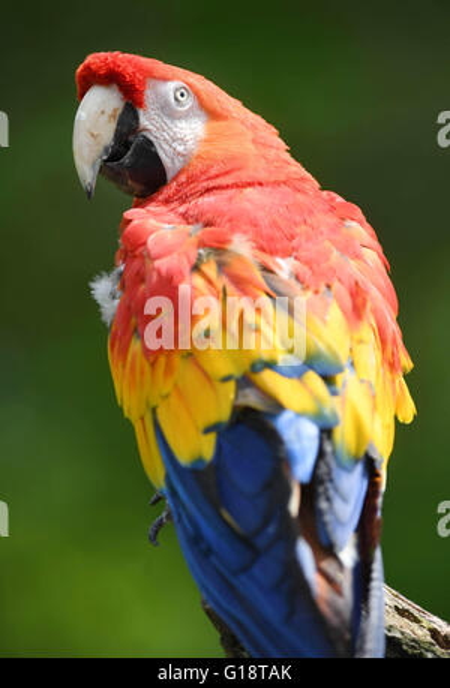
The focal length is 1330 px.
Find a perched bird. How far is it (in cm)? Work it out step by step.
Position in the image: (231, 394)
Edge pixels: (159, 62), (335, 655)
Span in the image = sqrt((335 - 159)^2 + (655 - 62)^2) = 619 px
Physical span: about 38.0 cm
Distance from the camera = focal length * physical span / span in the image = 1330 * 38.0 / 619 = 81.6 cm
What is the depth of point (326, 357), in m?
0.797
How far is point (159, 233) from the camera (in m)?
0.862
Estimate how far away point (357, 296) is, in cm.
84.5
